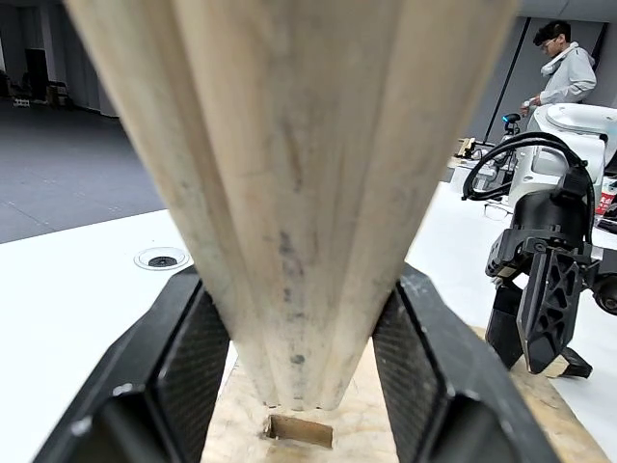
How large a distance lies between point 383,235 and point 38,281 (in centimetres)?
33.8

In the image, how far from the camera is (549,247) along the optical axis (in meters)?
0.218

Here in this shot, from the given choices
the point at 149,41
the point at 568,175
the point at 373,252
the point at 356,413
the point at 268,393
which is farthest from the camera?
the point at 568,175

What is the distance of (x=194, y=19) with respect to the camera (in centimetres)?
3.0

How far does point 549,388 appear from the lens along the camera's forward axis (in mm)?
247

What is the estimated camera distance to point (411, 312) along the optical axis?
62mm

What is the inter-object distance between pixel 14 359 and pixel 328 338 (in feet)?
0.778

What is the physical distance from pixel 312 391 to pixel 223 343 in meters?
0.044

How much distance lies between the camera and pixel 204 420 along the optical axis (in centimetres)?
6.8

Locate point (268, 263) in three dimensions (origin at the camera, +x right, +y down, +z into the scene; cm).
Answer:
(-0.8, 0.3, 5.6)

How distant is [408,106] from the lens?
36mm

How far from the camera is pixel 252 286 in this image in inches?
2.44

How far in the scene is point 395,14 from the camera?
0.098 ft

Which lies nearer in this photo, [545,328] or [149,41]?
[149,41]

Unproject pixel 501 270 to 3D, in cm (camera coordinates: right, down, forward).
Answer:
(16.9, 2.0, 25.7)

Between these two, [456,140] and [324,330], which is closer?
[456,140]

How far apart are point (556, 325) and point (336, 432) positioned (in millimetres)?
170

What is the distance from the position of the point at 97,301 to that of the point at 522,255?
1.172 feet

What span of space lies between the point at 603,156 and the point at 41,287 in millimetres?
498

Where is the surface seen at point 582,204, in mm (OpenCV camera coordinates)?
(219, -34, 233)

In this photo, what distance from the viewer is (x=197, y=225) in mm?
53

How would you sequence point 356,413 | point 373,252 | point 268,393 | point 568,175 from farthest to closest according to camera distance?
point 568,175 > point 356,413 > point 268,393 > point 373,252

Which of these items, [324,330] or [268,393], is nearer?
[324,330]
